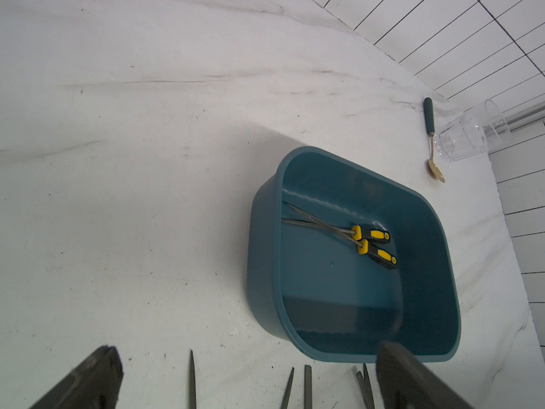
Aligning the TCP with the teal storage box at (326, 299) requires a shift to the right.
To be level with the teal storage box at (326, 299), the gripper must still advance 0.152m.
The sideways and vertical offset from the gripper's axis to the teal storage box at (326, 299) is 0.093m right and 0.132m down.
